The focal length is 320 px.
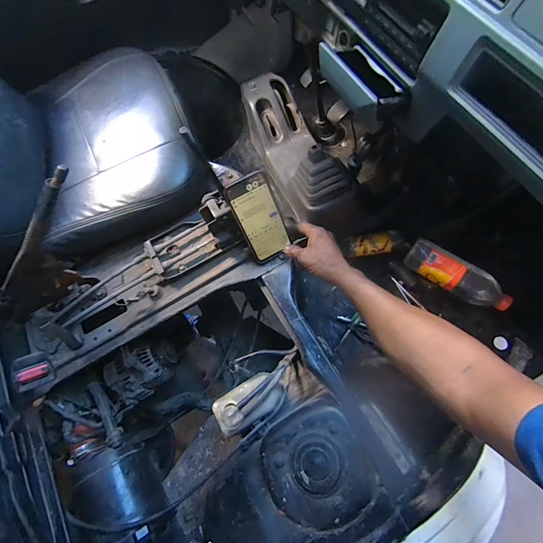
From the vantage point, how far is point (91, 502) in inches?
22.69

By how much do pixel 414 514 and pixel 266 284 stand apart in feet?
1.396

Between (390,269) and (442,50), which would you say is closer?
(442,50)

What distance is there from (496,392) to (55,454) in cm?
75.5

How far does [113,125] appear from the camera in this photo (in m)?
0.642

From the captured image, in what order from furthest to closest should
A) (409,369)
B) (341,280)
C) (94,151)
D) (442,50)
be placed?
(94,151), (341,280), (409,369), (442,50)

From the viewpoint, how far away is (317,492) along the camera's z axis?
1.593 ft

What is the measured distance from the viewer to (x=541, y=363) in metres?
0.724

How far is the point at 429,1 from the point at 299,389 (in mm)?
685

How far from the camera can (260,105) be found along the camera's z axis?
874 mm

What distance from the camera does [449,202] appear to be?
0.714m

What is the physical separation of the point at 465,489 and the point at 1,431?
0.774 meters

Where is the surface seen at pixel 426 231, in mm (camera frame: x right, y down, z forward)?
(399, -103, 826)

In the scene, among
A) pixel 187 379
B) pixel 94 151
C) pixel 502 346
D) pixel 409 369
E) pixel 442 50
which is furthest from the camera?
pixel 187 379

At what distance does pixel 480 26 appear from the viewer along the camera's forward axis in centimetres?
29.0

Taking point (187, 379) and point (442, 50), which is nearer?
point (442, 50)

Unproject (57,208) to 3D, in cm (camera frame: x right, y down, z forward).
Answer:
(-42.1, -12.4, 63.2)

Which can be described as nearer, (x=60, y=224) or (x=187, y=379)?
(x=60, y=224)

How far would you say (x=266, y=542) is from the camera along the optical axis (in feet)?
1.624

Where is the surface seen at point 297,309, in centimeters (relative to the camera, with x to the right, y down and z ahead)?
(4.9, 7.1, 59.9)

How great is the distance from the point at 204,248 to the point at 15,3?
615 millimetres

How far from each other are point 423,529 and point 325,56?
673mm

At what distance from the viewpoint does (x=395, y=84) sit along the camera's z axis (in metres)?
0.399
